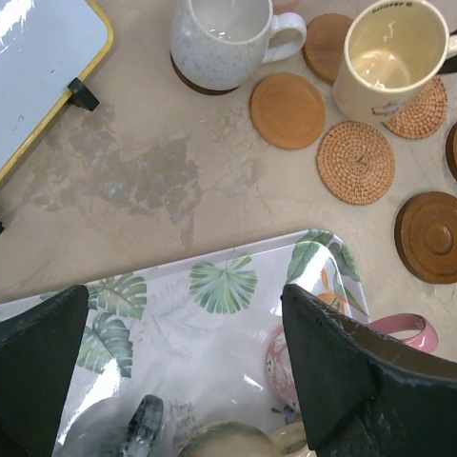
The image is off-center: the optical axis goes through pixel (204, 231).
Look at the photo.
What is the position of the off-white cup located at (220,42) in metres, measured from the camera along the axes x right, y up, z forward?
[0.013, 0.162, 0.316]
